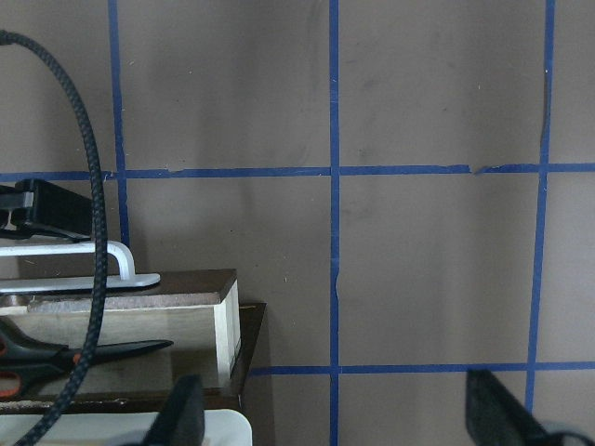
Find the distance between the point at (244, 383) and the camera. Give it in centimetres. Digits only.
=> 32.2
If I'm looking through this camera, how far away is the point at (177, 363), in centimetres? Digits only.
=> 38.4
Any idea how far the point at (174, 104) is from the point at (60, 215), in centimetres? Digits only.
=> 20.8
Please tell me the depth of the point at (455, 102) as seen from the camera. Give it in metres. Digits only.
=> 0.480
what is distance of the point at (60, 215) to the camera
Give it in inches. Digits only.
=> 12.6
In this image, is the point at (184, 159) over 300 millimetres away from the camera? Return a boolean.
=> True
